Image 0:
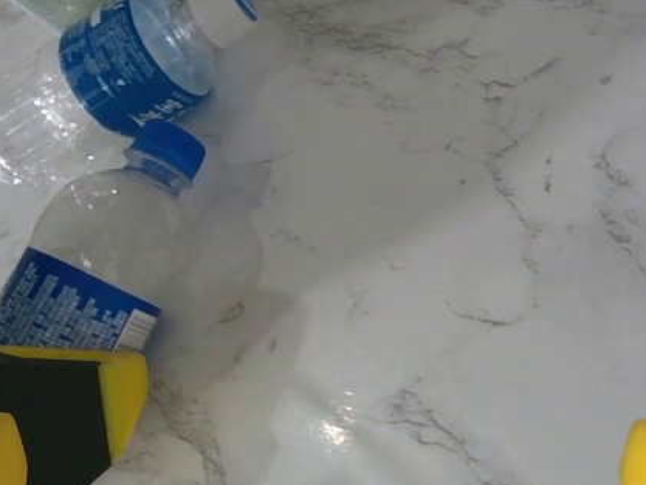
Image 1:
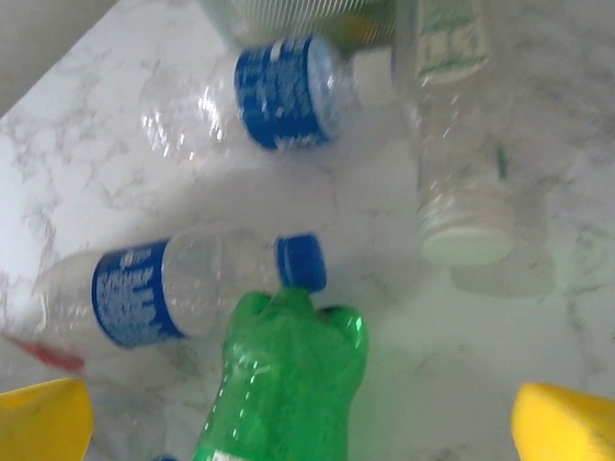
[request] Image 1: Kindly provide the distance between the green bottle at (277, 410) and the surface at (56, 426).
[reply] Around 8.8 centimeters, point to point.
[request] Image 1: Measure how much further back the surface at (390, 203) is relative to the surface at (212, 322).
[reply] I'd say 3.6 centimeters.
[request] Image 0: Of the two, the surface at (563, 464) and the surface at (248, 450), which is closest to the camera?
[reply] It's the surface at (563, 464).
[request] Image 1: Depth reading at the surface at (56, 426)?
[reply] It's about 8.0 centimeters away.
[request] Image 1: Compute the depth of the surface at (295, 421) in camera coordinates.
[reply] 15.5 centimeters from the camera.
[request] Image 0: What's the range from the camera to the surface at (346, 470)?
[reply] The camera is 20.2 centimeters from the surface at (346, 470).
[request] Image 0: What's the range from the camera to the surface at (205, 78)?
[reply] About 29.9 centimeters.
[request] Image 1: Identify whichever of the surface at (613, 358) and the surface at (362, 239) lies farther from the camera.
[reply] The farther one is the surface at (362, 239).
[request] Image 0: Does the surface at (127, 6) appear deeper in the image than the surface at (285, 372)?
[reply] yes
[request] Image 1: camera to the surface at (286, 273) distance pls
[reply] Maybe 20.3 centimeters.
